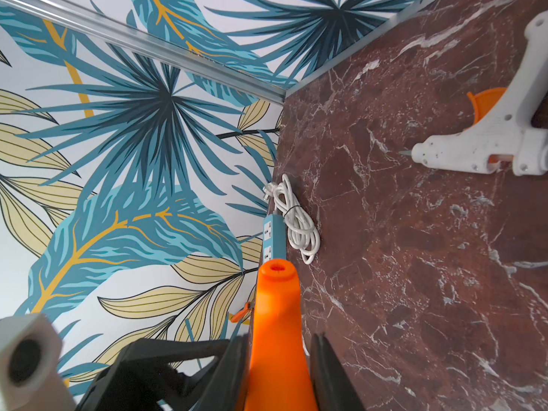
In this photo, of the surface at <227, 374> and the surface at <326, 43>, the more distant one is the surface at <326, 43>.
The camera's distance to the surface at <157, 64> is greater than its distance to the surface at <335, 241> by 0.196 metres.
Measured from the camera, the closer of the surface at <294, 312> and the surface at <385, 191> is the surface at <294, 312>.
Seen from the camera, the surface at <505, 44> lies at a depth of 0.220 metres.
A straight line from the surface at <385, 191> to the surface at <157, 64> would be 0.563 metres long.
